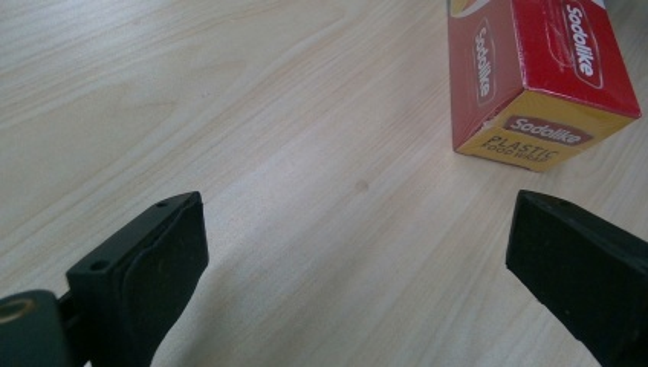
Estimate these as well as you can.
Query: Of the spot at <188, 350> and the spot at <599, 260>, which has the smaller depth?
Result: spot at <599, 260>
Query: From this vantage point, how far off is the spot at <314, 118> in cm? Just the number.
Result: 16.2
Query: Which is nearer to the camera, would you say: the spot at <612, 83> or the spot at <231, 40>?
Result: spot at <612, 83>
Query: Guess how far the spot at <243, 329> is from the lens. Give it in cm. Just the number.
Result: 12.0
